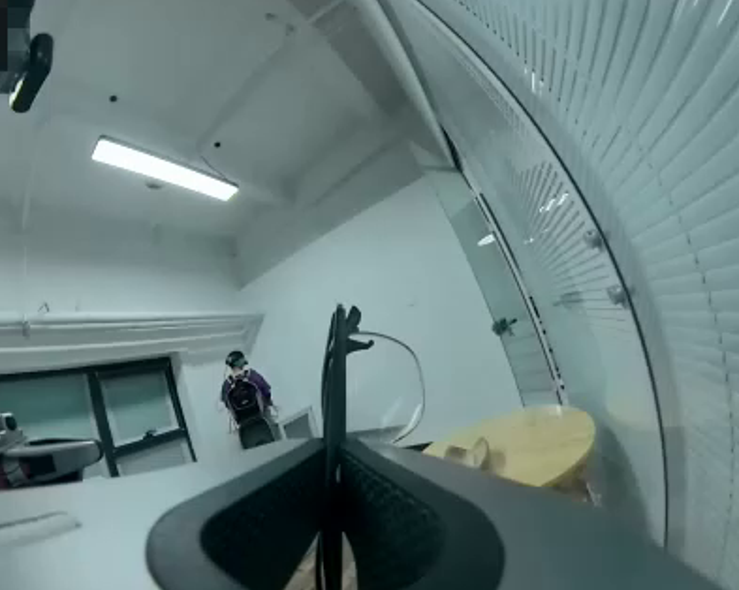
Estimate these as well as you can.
* **the spot at (247, 250) observed depth:** 12 feet
* **the spot at (318, 102) distance from lens:** 8 feet
* **the spot at (222, 346) observed depth:** 11 feet
